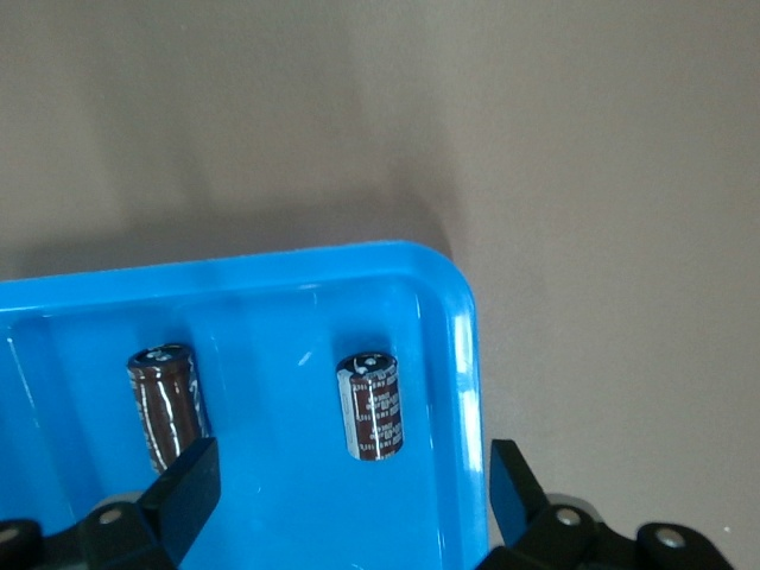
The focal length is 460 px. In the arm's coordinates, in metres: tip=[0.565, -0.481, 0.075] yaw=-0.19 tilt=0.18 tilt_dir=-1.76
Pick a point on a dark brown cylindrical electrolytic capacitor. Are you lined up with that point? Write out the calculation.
Dark brown cylindrical electrolytic capacitor: pixel (368, 374)
Going straight down, the gripper lands at: (361, 395)
Offset right in the image ≈ 0.003 m
Offset up in the image ≈ 0.010 m
Image right, in the arm's axes = (cos(yaw), sin(yaw)) = (cos(-0.19), sin(-0.19)) = (0.982, -0.189)
Image up, in the arm's axes = (-sin(yaw), cos(yaw)) = (0.189, 0.982)
Move = offset right × image right + offset up × image up = 0.003 × (0.982, -0.189) + 0.010 × (0.189, 0.982) = (0.005, 0.009) m
Target = tip + move = (0.565, -0.481) + (0.005, 0.009) = (0.570, -0.472) m
Distance to move = √(0.005² + 0.009²) = 0.010 m
Lined up (within 0.02 m)? 0.010 < 0.02, so yes
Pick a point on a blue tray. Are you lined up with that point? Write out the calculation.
Blue tray: pixel (270, 321)
Going straight down, the gripper lands at: (361, 395)
Offset right in the image ≈ -0.048 m
Offset up in the image ≈ 0.026 m
Image right, in the arm's axes = (cos(yaw), sin(yaw)) = (cos(-0.19), sin(-0.19)) = (0.982, -0.189)
Image up, in the arm's axes = (-sin(yaw), cos(yaw)) = (0.189, 0.982)
Move = offset right × image right + offset up × image up = -0.048 × (0.982, -0.189) + 0.026 × (0.189, 0.982) = (-0.042, 0.035) m
Target = tip + move = (0.565, -0.481) + (-0.042, 0.035) = (0.523, -0.446) m
Distance to move = √((-0.042)² + 0.035²) = 0.055 m
Lined up (within 0.02 m)? 0.055 ≥ 0.02, so no
